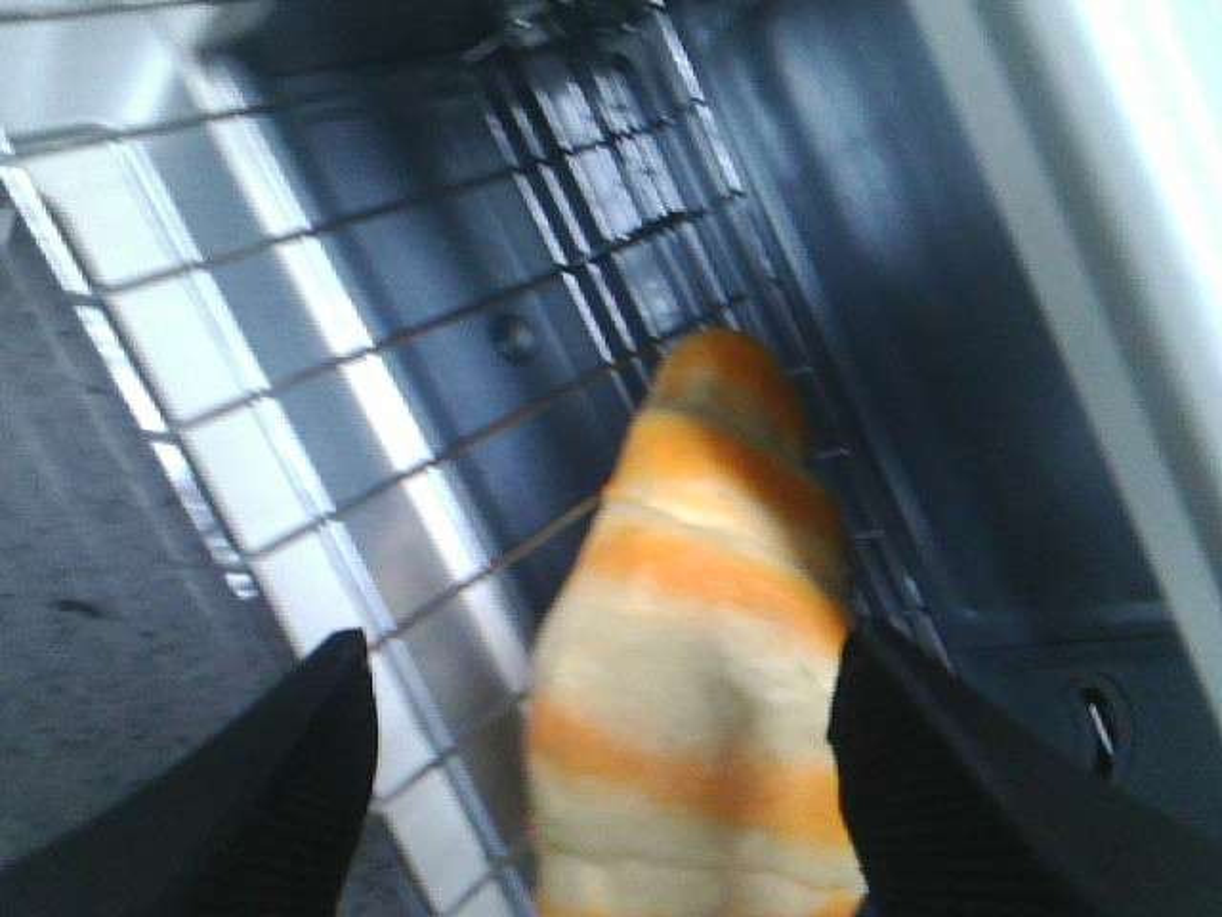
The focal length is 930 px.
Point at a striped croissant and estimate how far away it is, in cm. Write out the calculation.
Position in the image: (684, 797)
Edge pixels: (541, 636), (846, 619)
Span in the image = sqrt((846 - 541)**2 + (636 - 619)**2) = 305 px
Real span ~ 5.5 cm
Distance from the camera = focal length * real span / span in the image = 930 * 5.5 / 305 = 16.8 cm
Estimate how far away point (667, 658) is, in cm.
15.8
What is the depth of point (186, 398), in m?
0.183
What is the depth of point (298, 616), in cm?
19.0
